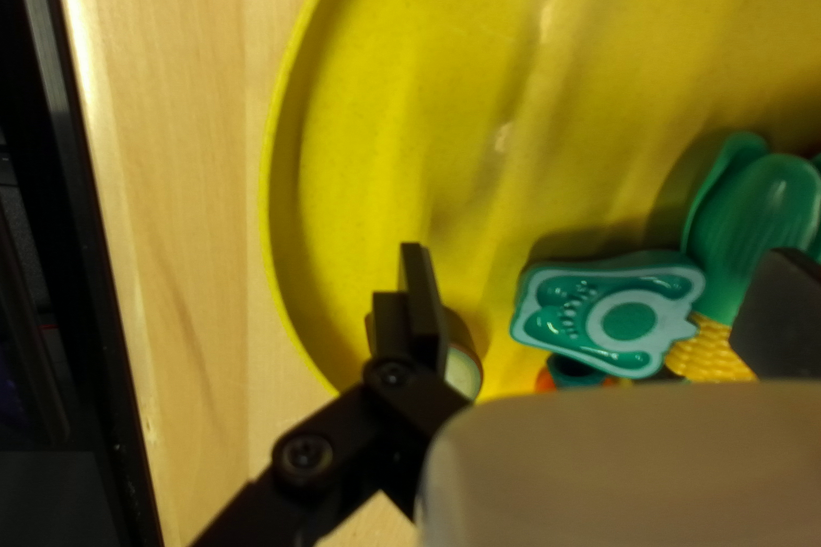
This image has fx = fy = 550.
The physical width of the teal toy comes out to 6 centimetres.
The distance separating the teal toy at (627,319) and the green husk at (763,213) is roughly 5 centimetres.
The scene depth at the teal toy is 18 centimetres.
